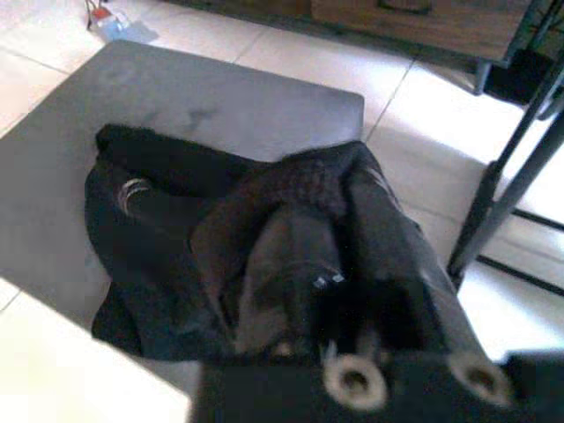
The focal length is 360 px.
The picture puts point [107, 393] at a depth of 72.6 cm.
The depth at point [137, 352] is 39.5 cm.
Of point [478, 63] and point [536, 285], the one nearer the lens is point [536, 285].
The direct distance between point [536, 285] and point [107, 393] works out to 90.0 cm.
For point [408, 359] versus point [555, 233], closer to the camera is point [408, 359].
Point [510, 36] has a depth from the camera of 82.6 cm.
